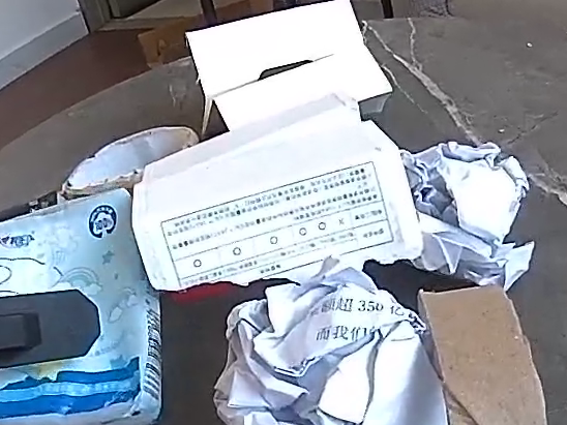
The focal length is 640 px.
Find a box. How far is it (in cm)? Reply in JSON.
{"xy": [304, 186], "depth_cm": 16.6}
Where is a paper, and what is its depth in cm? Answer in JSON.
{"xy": [328, 387], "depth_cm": 13.2}
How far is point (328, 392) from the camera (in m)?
0.131
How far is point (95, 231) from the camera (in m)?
0.192
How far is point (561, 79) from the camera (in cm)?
27.9
